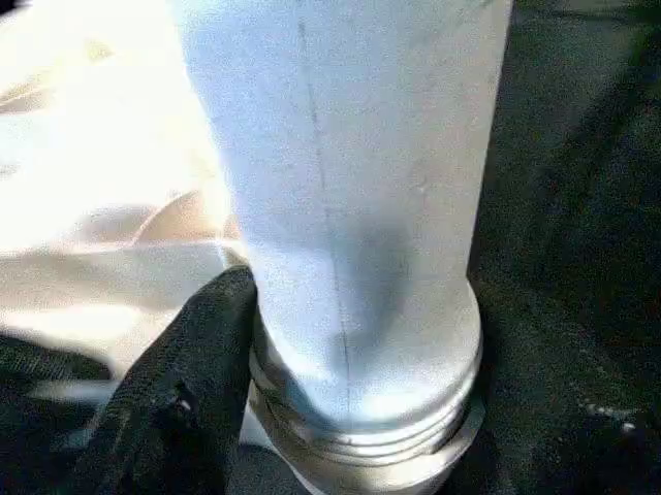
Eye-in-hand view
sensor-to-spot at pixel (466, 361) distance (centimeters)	8.0
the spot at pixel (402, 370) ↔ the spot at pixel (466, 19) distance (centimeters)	5.7
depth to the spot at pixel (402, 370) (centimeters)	7.6
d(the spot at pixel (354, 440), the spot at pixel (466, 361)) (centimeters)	2.7
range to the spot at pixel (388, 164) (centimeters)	5.2
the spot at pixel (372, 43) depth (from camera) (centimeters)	4.4
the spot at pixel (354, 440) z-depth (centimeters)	8.1
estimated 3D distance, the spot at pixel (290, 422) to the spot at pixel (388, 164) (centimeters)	5.9
